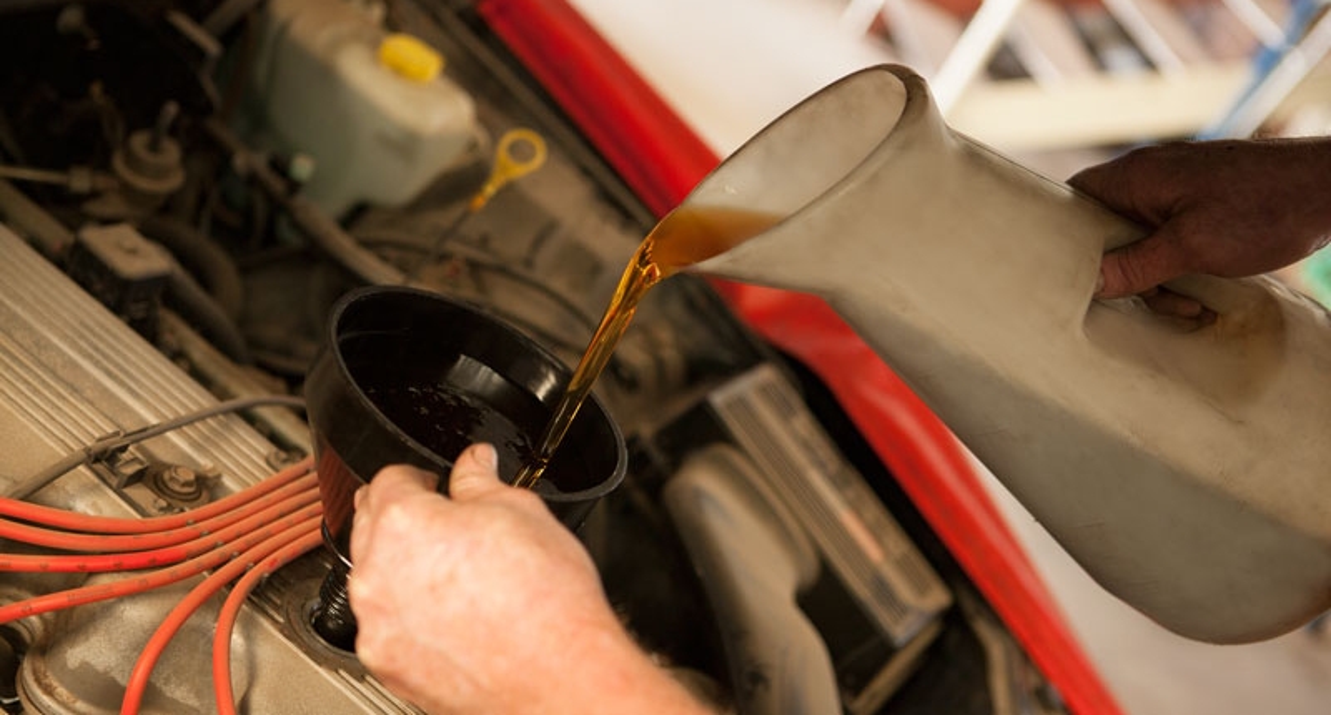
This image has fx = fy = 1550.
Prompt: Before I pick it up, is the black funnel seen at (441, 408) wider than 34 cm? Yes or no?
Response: no

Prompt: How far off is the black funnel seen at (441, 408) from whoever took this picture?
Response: Looks like 755 mm.

